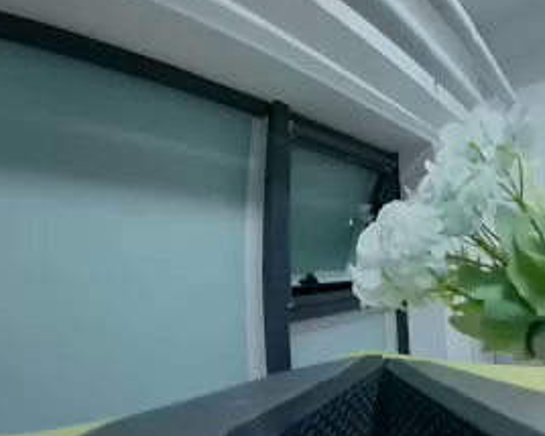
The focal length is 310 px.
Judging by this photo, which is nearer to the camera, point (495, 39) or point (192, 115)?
point (192, 115)

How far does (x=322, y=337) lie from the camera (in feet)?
4.53

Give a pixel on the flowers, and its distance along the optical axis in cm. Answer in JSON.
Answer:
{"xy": [474, 225], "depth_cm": 13.0}

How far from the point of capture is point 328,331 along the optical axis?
1.41m

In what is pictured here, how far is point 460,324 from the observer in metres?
0.15

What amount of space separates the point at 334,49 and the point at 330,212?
849 millimetres

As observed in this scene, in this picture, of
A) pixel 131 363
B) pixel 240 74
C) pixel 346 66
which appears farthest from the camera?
pixel 346 66

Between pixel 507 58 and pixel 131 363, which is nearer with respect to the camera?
pixel 131 363

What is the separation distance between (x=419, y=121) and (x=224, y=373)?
158.7 centimetres

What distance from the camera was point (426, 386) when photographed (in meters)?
0.08

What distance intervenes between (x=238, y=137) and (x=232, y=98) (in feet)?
0.53

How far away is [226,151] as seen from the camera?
1.28 meters

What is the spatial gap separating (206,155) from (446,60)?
1.16 metres

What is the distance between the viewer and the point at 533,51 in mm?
1816

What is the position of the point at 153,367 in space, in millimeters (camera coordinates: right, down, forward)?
(-421, 491, 1021)

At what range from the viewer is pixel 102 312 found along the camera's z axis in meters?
0.96

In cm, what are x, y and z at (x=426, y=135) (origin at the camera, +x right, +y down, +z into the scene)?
(85.6, -48.8, 157.2)

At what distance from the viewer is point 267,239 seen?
125.6cm
